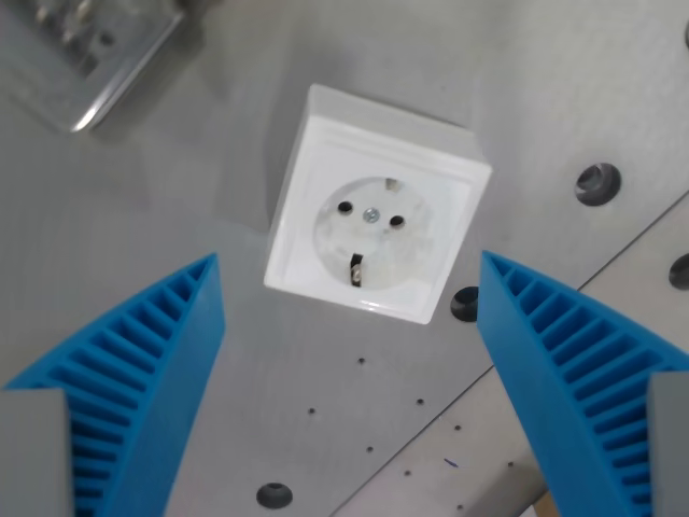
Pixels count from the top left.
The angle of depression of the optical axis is 65°.
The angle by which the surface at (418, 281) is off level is 6°.
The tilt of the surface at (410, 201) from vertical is 32°.
